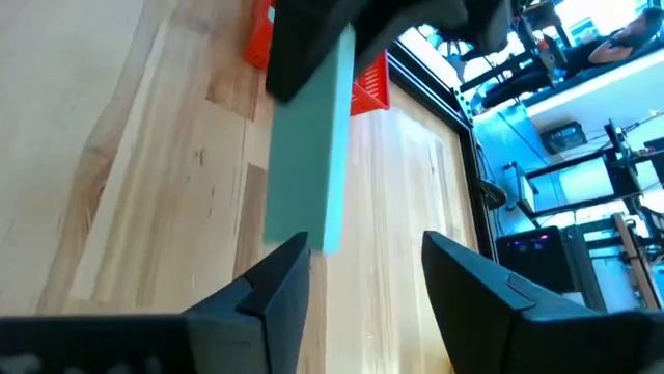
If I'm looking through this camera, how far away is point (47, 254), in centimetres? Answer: 16.7
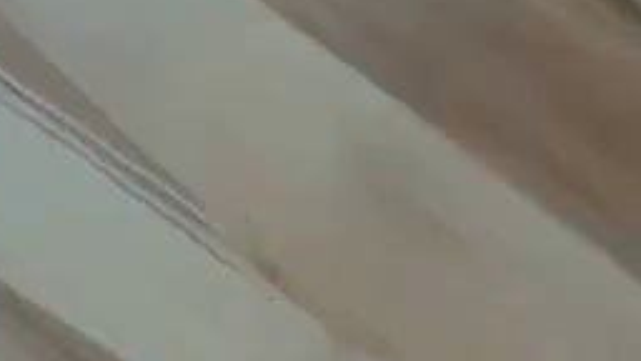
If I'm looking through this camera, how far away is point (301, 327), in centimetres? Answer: 18.4
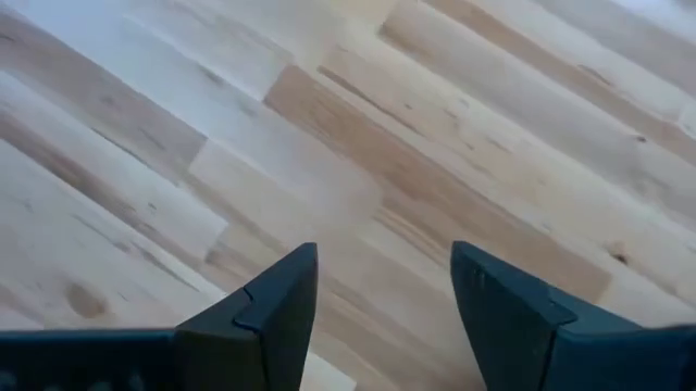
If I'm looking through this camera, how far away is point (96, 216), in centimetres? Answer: 26.6
